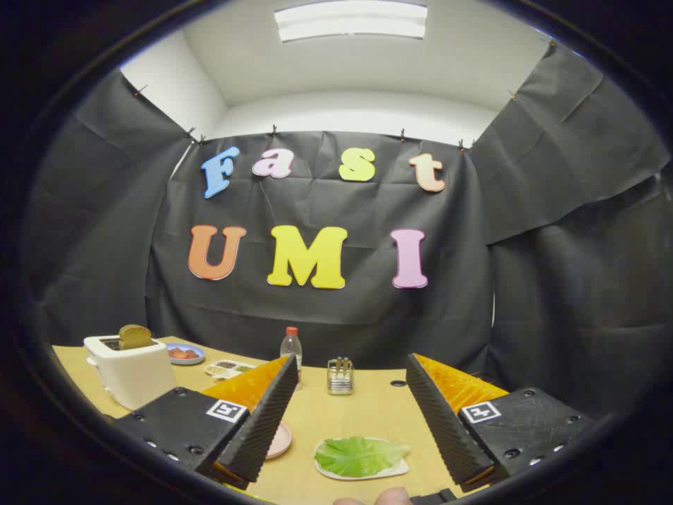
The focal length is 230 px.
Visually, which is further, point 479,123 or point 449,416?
point 479,123

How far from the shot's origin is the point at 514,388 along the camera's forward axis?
0.493 meters

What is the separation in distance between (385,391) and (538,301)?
64.5 centimetres

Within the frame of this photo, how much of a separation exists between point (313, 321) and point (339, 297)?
170mm

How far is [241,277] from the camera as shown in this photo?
1.004m

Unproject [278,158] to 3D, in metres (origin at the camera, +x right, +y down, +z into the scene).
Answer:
(-0.340, -0.603, 1.147)

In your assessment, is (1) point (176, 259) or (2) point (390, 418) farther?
(1) point (176, 259)

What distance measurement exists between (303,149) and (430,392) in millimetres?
1338

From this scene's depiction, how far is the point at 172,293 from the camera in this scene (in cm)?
92.6

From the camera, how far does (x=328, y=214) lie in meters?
1.064

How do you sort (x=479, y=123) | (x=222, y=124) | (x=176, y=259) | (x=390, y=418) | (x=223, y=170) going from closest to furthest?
(x=390, y=418) < (x=176, y=259) < (x=223, y=170) < (x=479, y=123) < (x=222, y=124)

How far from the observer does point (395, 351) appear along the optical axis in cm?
89.5

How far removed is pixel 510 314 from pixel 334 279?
2.604ft

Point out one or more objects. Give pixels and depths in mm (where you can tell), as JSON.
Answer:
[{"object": "pink plate", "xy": [280, 440]}, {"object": "small metal rack", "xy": [341, 376], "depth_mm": 560}, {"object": "white toaster", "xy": [127, 369]}, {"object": "leafy greens", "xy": [359, 454]}, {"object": "red-capped bottle", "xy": [290, 348], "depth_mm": 562}, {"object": "wooden table", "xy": [362, 414], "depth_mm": 408}]

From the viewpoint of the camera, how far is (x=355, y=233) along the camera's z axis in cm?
104.0

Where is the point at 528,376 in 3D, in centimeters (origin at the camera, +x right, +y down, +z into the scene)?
(68.3, 53.0, 45.3)

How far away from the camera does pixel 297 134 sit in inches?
46.55

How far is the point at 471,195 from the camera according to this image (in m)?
0.987
